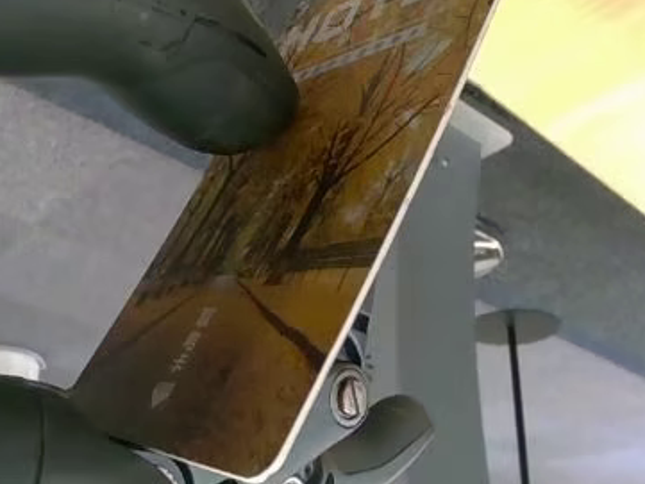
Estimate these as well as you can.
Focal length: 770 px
| depth difference (the spot at pixel (x=501, y=243) farther than the spot at pixel (x=438, y=308)) (feet) | 2.2 |
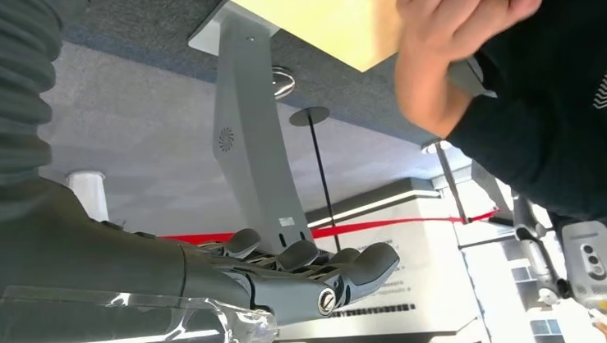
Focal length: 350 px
| depth difference (the spot at pixel (x=464, y=262) farther than the spot at pixel (x=117, y=117)) (feet) | 11.1 |
